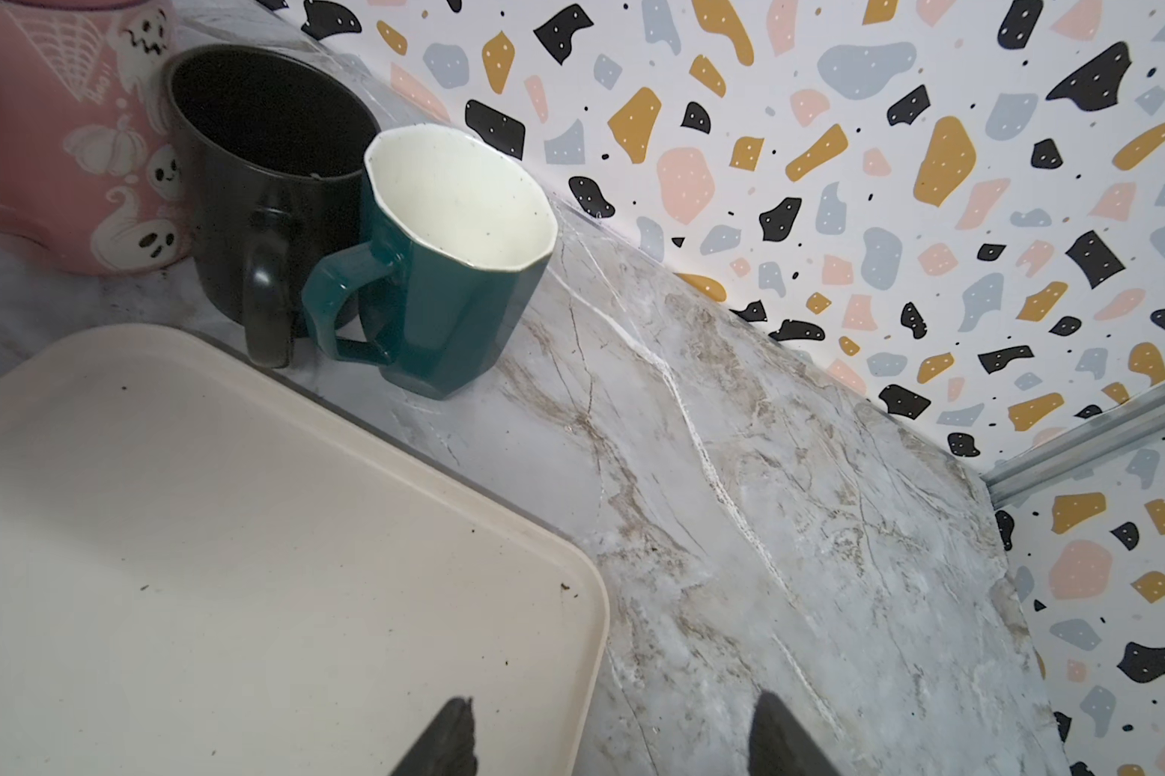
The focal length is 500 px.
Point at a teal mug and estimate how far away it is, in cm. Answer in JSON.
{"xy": [442, 272], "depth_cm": 20.5}
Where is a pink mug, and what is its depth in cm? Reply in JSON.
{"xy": [34, 75], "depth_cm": 17.2}
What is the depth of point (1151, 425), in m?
0.495
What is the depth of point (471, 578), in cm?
25.2
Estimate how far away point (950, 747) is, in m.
0.350
